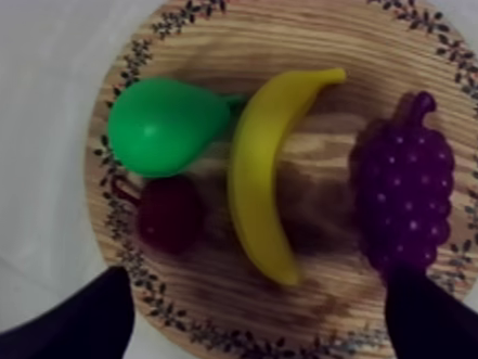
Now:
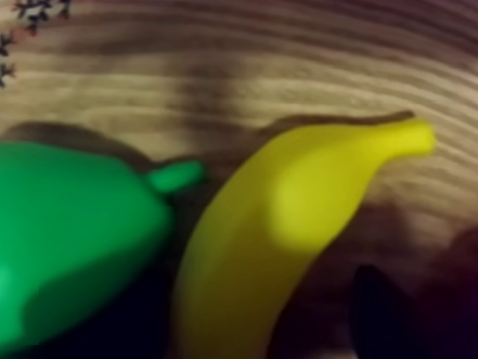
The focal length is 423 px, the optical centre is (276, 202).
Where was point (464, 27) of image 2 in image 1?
[360, 28]
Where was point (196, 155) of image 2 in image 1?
[242, 91]
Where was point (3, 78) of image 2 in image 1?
[145, 60]
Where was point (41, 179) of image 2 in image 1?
[180, 87]
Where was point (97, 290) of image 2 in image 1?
[200, 133]
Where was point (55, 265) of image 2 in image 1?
[185, 117]
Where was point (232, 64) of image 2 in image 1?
[257, 53]
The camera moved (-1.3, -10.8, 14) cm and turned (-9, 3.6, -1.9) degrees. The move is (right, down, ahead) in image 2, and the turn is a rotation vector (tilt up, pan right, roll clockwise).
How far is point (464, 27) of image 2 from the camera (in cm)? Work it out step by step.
Same point in image 1: (360, 28)
Lens distortion: too large to triangulate
Depth: about 11.8 cm
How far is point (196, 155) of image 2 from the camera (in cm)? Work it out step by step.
Same point in image 1: (242, 91)
Lens distortion: small
Corrected for the turn = (242, 91) rotated by (9, -3.6, 1.9) degrees = (217, 14)
Parallax in y = 14 - 155 = -141 px
Pixels from centre = 14 - 202 = -188 px
Depth = (focal length * move down - pixels from centre * move ahead) / parallax = (423 * (-10.8) - (-188) * 14) / (-141) = (-4568.4 - (-2632)) / (-141) = -1936.4 / (-141) = 13.7 cm
